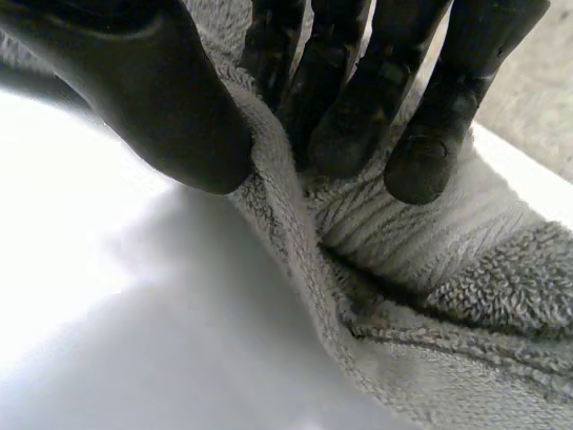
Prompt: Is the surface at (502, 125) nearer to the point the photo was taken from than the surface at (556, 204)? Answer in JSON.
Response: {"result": false}

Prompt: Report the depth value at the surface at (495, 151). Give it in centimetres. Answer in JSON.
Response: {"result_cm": 50.7}

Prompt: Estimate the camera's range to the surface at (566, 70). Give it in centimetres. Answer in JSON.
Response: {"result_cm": 48.4}

